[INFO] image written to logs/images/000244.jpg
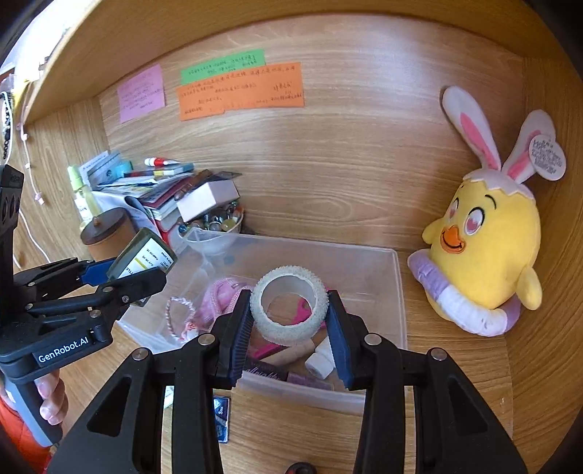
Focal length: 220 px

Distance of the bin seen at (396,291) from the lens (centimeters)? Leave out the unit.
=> 18.4
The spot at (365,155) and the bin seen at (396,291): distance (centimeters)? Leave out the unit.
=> 18.2
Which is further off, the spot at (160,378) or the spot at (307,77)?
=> spot at (307,77)
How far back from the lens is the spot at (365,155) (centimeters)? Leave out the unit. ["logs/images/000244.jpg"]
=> 27.0
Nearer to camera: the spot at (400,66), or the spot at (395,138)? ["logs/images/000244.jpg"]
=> spot at (400,66)
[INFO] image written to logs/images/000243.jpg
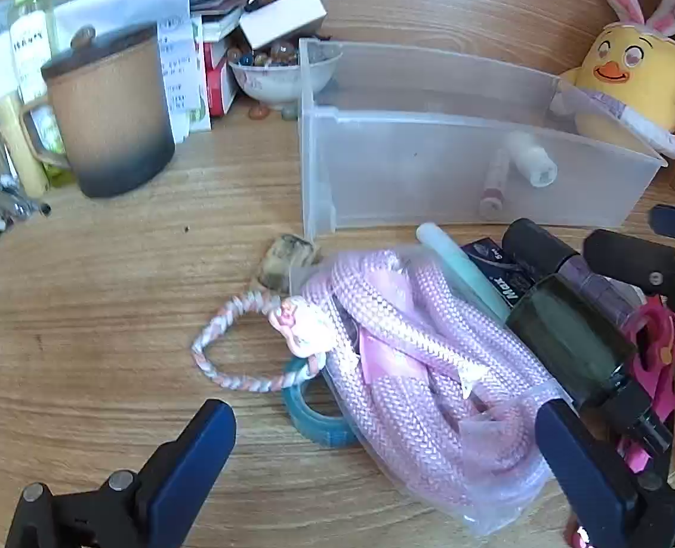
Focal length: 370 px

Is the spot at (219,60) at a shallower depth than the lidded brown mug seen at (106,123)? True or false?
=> False
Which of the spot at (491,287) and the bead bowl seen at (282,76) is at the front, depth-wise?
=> spot at (491,287)
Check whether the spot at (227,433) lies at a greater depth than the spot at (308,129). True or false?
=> False
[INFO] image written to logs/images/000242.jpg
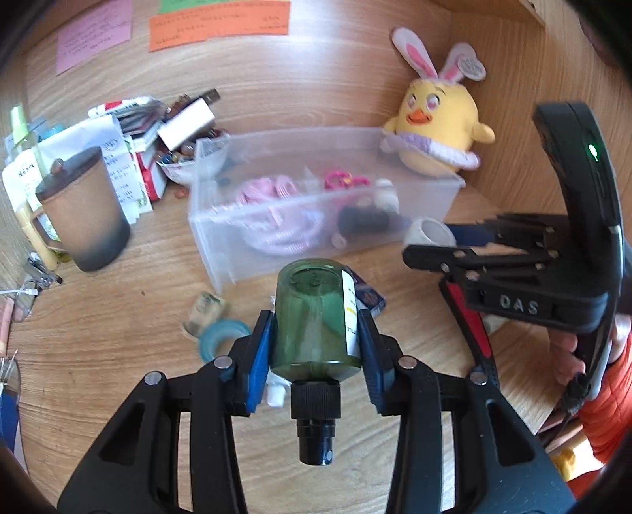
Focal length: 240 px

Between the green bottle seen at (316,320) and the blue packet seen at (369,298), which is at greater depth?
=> blue packet
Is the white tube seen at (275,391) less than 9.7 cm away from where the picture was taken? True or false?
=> False
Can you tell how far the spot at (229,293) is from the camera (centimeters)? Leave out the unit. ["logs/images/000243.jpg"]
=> 18.0
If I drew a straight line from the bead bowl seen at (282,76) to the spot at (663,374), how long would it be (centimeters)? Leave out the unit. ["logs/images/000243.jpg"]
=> 33.9
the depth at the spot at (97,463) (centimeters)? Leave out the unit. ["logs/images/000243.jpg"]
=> 11.7
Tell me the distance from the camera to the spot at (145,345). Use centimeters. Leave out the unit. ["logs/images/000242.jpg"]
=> 14.6
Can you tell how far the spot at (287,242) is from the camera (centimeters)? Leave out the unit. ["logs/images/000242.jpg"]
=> 18.4
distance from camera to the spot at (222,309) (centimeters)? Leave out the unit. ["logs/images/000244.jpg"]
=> 24.4
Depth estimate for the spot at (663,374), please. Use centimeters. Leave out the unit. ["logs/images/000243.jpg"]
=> 12.4
